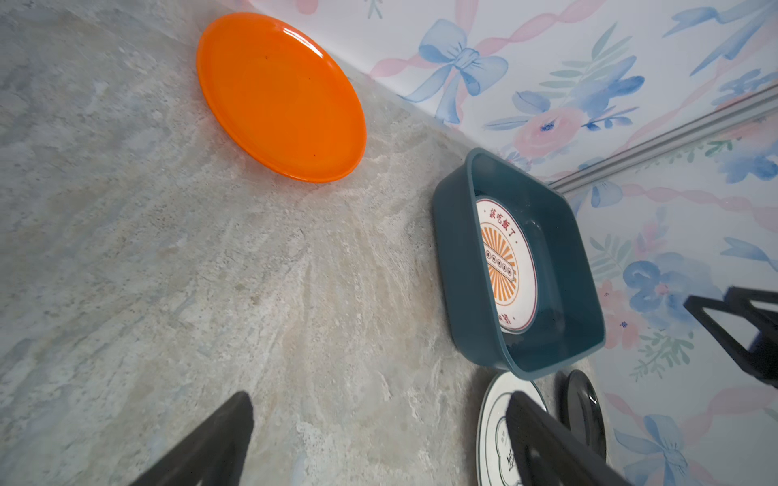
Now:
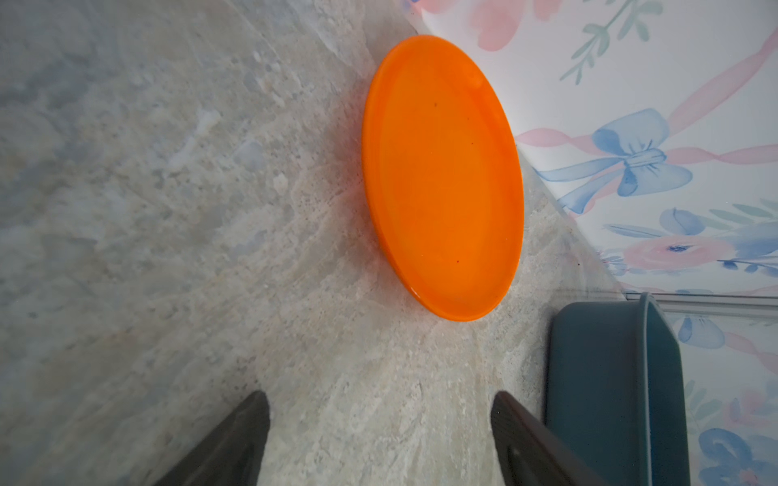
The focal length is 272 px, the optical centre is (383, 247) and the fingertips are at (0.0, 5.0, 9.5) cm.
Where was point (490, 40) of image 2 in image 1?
[306, 7]
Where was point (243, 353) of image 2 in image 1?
[157, 202]
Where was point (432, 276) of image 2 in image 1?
[290, 162]
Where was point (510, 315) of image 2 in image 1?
[383, 193]
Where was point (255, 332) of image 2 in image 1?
[162, 192]
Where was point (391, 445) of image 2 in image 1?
[284, 261]
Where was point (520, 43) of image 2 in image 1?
[325, 2]
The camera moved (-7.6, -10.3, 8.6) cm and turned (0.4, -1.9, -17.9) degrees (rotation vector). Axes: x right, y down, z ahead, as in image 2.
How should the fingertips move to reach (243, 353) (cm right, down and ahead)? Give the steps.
In image 1: (157, 202)
Lens distortion: small
With the camera's turn undone = (157, 202) rotated by (-0.4, 1.9, 17.9) degrees = (196, 141)
Shift in y = 141 - 353 = -212 px
Pixels from centre = 141 - 247 = -106 px
Depth = (focal length * move down - pixels from centre * move ahead) / shift = (272 * (-10.3) - (-106) * 8.6) / (-212) = (-2801.6 - (-911.6)) / (-212) = -1890 / (-212) = 8.9 cm
Right of the camera ~ -4.6 cm
Down from the camera ~ 3.2 cm
From the fingertips = (right, down, depth) - fingertips = (-4.6, 3.2, 8.9) - (0.0, 5.0, 9.5) = (-4.6, -1.8, -0.6) cm
Between the fingers? no
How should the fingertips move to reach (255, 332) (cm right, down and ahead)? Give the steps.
In image 1: (162, 192)
Lens distortion: small
With the camera's turn undone = (162, 192) rotated by (-0.4, 1.9, 17.9) degrees = (203, 133)
Shift in y = 133 - 332 = -199 px
Pixels from centre = 133 - 247 = -114 px
Depth = (focal length * move down - pixels from centre * move ahead) / shift = (272 * (-10.3) - (-114) * 8.6) / (-199) = (-2801.6 - (-980.4)) / (-199) = -1821.2 / (-199) = 9.2 cm
Right of the camera ~ -4.3 cm
Down from the camera ~ 2.7 cm
From the fingertips = (right, down, depth) - fingertips = (-4.3, 2.7, 9.2) - (0.0, 5.0, 9.5) = (-4.3, -2.3, -0.3) cm
Between the fingers? no
